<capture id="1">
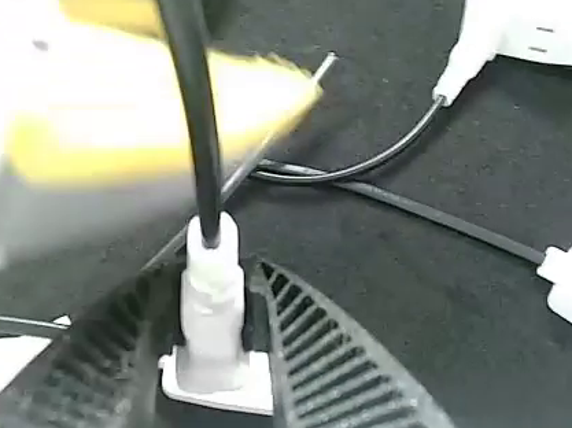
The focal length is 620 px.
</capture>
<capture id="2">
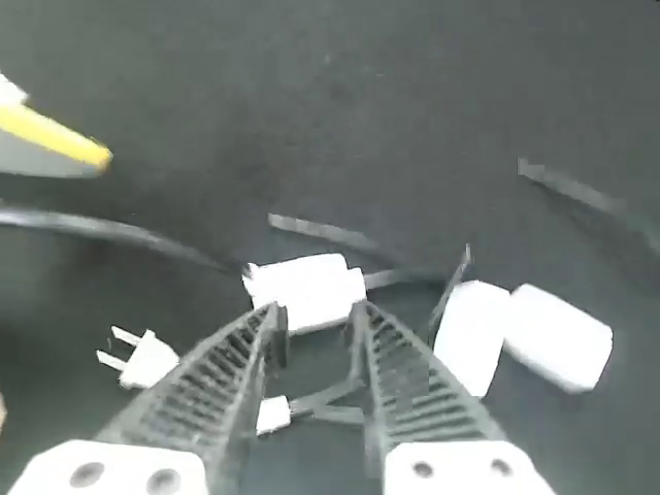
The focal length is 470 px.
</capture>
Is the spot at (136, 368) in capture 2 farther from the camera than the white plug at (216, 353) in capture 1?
yes
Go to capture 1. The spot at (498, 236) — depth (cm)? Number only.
23.1
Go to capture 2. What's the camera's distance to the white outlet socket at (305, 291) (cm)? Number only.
22.9
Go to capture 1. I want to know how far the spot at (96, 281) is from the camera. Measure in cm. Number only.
21.1
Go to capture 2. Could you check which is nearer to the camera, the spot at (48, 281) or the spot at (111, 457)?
spot at (111, 457)
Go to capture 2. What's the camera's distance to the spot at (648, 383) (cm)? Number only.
24.9
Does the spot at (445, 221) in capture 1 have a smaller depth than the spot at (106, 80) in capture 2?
yes
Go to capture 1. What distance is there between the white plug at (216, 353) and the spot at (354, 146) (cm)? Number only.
13.1
